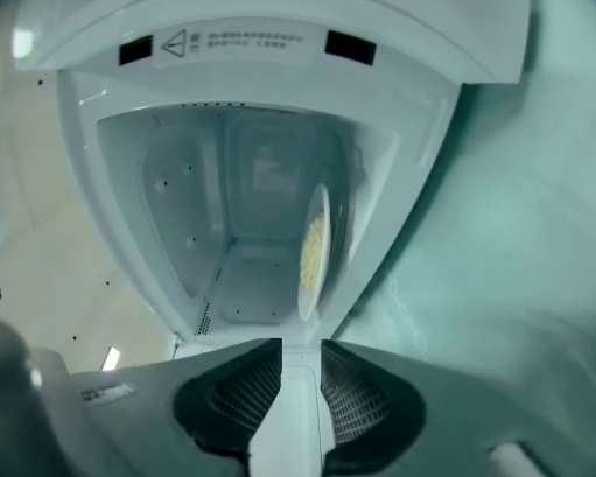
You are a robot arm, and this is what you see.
- How much distance lies between the surface at (x=239, y=196) and the surface at (x=205, y=240), point to point?
- 11.9 centimeters
- How much distance lies between the surface at (x=179, y=295) and the surface at (x=166, y=271), point to point?
- 4.3 centimeters
- How much distance lies between the surface at (x=145, y=264) and the surface at (x=231, y=201), point to point?
- 25.6 centimeters
- From the camera, how far is the surface at (x=239, y=196)?
- 35.5 centimeters
